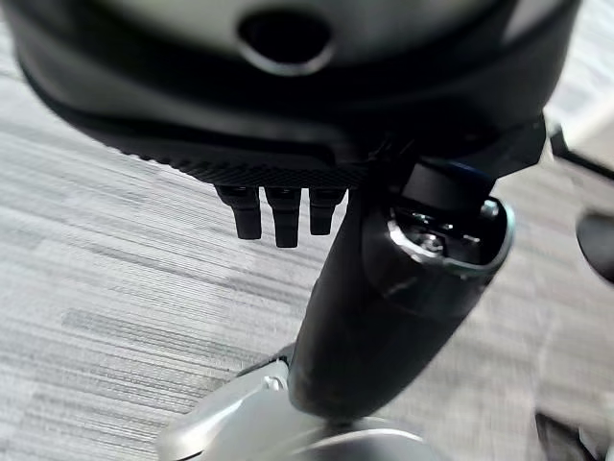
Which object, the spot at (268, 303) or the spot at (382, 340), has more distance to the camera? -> The spot at (268, 303)
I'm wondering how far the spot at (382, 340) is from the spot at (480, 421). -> 29.1 inches
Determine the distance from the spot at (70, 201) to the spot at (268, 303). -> 17.4 inches
